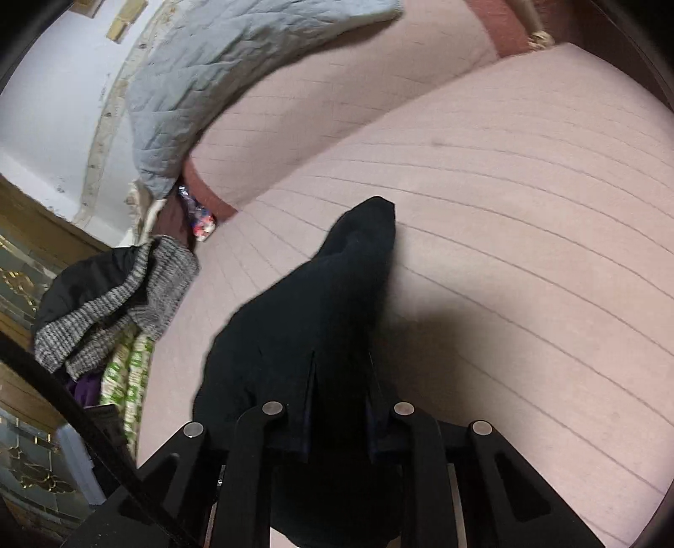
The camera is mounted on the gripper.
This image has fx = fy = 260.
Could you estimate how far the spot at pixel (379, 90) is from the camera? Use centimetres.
Approximately 30.5 cm.
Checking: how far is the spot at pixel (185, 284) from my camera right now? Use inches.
Approximately 20.1 in.
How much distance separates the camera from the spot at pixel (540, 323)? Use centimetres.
Approximately 10.8 cm.
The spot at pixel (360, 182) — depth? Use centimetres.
Approximately 26.9 cm.
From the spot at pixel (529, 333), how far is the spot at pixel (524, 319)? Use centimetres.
Approximately 0.8 cm.
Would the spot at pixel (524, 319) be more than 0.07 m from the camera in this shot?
Yep.
